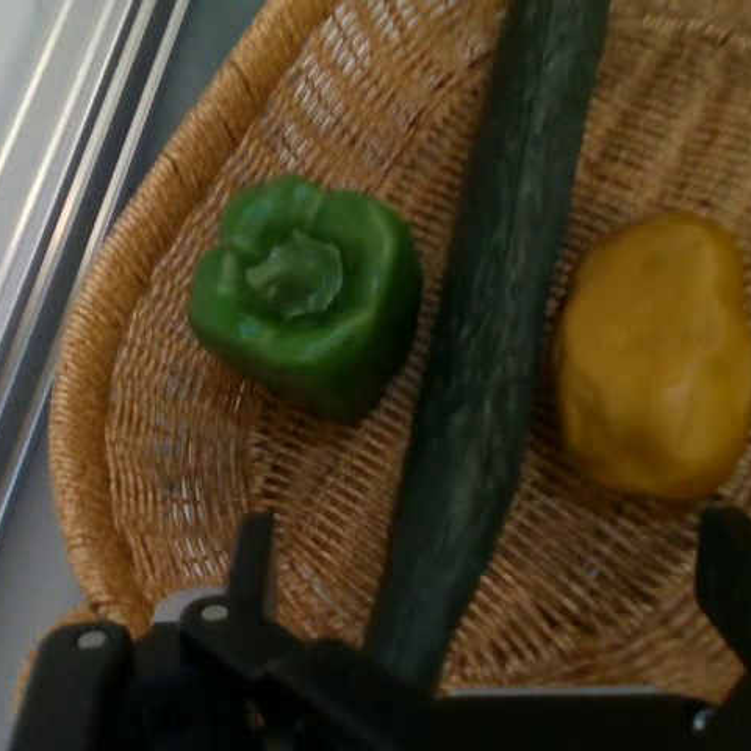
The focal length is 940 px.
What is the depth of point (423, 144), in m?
0.385
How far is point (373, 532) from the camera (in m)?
0.338
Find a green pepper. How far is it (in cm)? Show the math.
Pixel: (307, 288)
Endpoints: (217, 241), (412, 339)
Apparent span = sqrt((412 - 217)^2 + (339 - 241)^2) = 218 px
Real span ≈ 7.4 cm
Distance = focal length * real span / apparent span = 940 * 7.4 / 218 = 31.9 cm
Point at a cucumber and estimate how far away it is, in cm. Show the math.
Pixel: (477, 390)
Endpoints: (436, 327), (540, 349)
Apparent span = sqrt((540 - 436)^2 + (349 - 327)^2) = 106 px
Real span ≈ 3.3 cm
Distance = focal length * real span / apparent span = 940 * 3.3 / 106 = 29.3 cm
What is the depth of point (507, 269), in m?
0.303
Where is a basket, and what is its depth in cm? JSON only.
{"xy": [348, 93], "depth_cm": 37.9}
